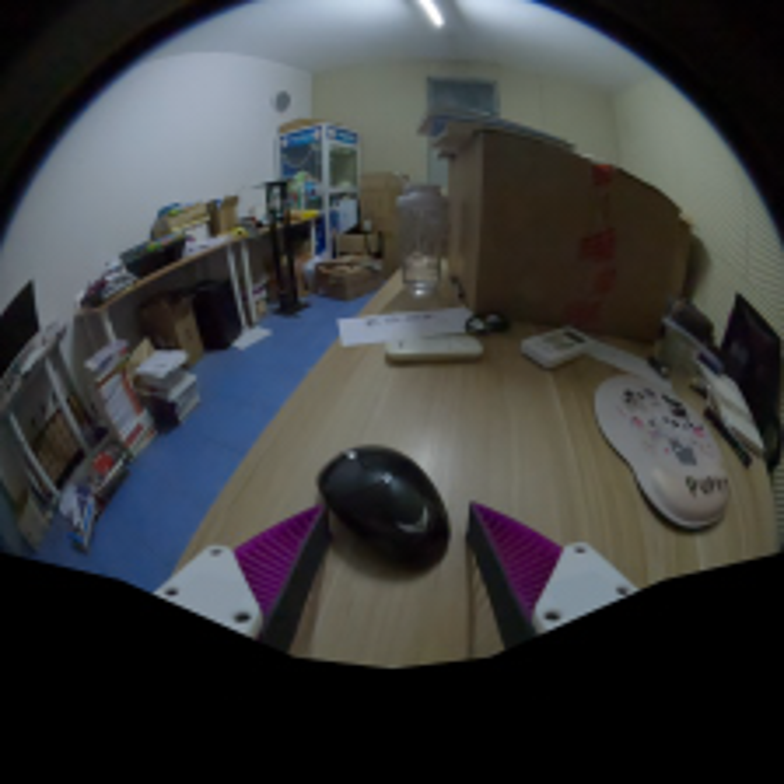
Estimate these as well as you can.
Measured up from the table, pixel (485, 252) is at 11cm.
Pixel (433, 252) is 9cm above the table.
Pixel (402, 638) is 0cm above the table.
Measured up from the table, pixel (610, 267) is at 13cm.
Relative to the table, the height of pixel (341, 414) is 0cm.
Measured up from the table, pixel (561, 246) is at 14cm.
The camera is 19cm above the table.
